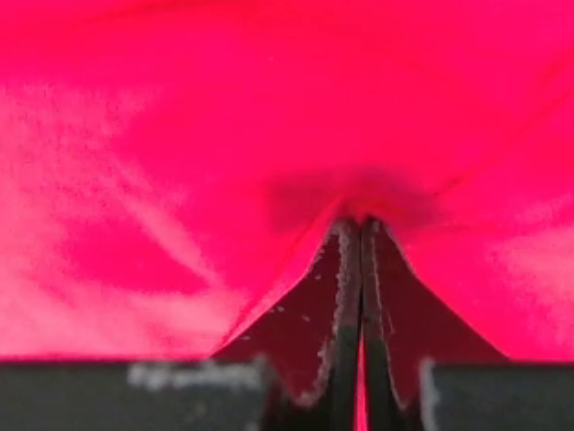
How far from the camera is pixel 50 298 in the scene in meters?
0.16

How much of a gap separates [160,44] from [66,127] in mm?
26

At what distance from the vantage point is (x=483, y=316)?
0.16m

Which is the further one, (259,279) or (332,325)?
(259,279)

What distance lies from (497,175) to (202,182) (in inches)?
2.35

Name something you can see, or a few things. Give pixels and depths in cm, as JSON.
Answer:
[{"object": "red cloth", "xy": [233, 61], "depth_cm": 13.7}]

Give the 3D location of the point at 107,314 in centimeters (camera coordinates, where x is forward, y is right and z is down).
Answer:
(16.5, -3.9, 2.1)

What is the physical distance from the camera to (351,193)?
14.8cm

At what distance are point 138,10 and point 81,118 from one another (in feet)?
0.08

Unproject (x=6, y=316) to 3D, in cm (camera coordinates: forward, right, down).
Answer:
(16.8, -6.1, 2.2)

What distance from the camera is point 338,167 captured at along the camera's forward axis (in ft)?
0.48

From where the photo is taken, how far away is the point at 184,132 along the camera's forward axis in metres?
0.14

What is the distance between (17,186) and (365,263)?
0.253 ft

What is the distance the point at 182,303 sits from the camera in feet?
0.53

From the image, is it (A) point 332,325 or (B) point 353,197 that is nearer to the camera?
(A) point 332,325

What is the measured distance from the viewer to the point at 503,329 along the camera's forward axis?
161 mm

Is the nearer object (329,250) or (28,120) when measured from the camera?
(329,250)

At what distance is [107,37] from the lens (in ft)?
0.45
